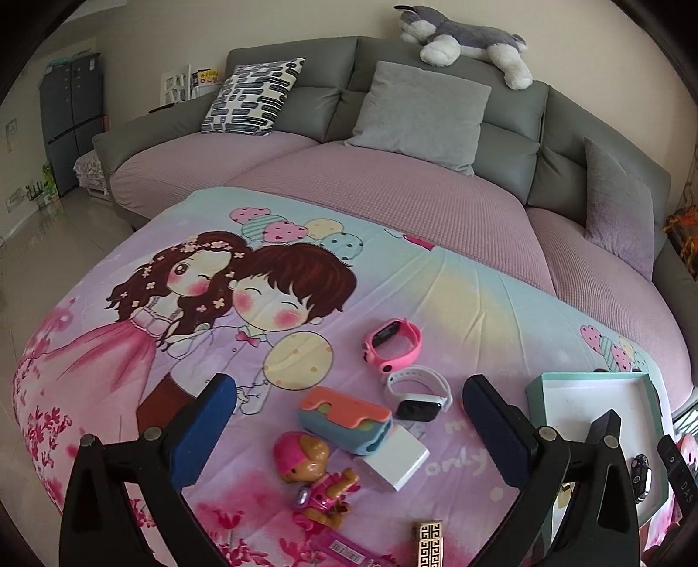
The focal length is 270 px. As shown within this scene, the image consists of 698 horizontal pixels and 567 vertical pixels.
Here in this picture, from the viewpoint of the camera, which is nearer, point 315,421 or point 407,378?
point 315,421

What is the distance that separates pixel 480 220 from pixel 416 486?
0.50 metres

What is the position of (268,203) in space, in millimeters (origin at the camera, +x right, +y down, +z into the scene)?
(-139, -172, 437)

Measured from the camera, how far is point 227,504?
14.5 centimetres

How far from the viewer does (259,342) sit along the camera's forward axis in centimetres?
25.5

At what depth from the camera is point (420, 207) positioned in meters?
0.48

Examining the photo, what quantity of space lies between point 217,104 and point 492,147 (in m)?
1.08

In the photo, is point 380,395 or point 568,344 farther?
point 568,344

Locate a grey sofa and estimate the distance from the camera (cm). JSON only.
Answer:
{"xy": [305, 86], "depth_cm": 84.2}

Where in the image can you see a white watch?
(419, 392)

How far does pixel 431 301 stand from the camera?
31.0 centimetres

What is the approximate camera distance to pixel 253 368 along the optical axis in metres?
0.23

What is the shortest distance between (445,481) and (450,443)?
0.117 ft

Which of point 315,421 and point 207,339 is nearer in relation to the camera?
point 315,421

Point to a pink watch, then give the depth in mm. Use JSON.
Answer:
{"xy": [390, 344], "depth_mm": 264}

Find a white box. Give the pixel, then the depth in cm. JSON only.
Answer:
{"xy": [392, 461], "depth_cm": 16.7}

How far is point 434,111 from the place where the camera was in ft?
2.09

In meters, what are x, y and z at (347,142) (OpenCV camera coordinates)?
(-0.003, -0.495, 0.737)

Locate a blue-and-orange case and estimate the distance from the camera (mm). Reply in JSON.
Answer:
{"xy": [344, 413], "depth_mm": 185}

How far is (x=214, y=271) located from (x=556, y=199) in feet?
3.32

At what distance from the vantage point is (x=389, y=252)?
36.4 cm

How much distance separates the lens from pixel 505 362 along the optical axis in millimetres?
259

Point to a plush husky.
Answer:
[467,38]
